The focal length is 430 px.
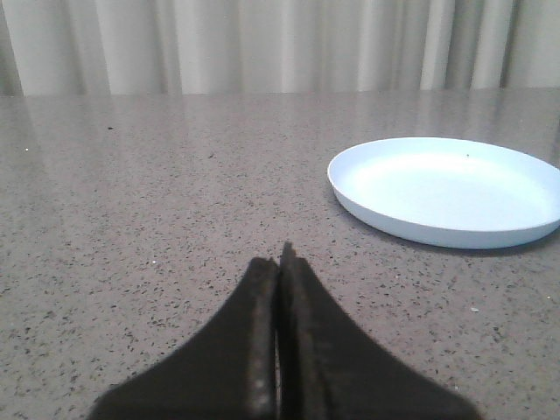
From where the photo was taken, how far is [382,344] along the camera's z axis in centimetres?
20.9

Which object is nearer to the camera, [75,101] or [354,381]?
[354,381]

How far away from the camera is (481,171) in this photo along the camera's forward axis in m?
0.40

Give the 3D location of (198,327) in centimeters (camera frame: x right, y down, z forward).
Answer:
(-4.3, 7.1, 22.2)

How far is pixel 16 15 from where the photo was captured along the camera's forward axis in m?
0.70

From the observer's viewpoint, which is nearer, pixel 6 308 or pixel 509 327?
pixel 509 327

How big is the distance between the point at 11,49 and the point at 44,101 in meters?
0.11

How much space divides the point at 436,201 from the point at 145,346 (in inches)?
9.57

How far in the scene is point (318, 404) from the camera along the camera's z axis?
2.52 inches

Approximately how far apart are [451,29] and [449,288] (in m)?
0.58

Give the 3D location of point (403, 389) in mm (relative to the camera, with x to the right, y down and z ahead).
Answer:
(18, 29, 63)

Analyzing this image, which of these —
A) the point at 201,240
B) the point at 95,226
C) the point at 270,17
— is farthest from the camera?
the point at 270,17

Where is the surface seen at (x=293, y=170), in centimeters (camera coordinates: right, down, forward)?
(1.2, -2.0, 41.6)

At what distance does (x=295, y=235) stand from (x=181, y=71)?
53.1 cm

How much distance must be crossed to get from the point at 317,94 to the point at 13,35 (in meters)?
0.51

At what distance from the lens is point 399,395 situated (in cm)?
6.1

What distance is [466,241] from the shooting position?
0.28 metres

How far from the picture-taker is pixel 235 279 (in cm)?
25.9

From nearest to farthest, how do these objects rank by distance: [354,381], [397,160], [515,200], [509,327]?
[354,381] < [509,327] < [515,200] < [397,160]

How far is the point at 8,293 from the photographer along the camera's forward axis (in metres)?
0.25

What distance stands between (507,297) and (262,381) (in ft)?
0.72

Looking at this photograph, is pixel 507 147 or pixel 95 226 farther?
pixel 507 147

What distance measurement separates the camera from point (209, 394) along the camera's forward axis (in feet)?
0.19
